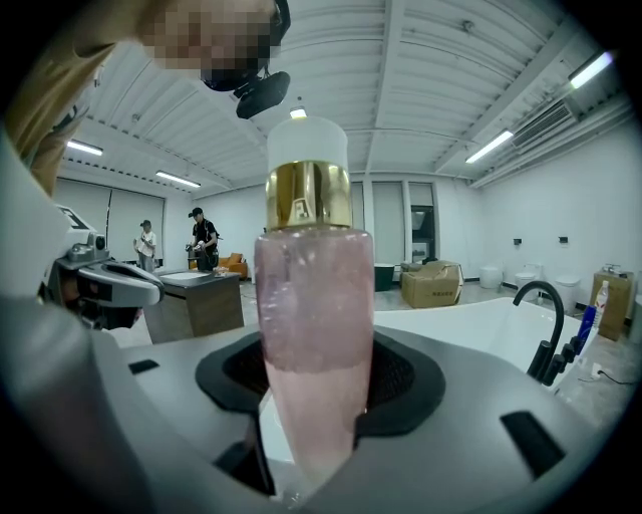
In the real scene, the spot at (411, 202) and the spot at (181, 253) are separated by 23.3 feet, point to point.
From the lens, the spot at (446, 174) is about 9.2 feet away.
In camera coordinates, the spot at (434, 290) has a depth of 6.3 feet.
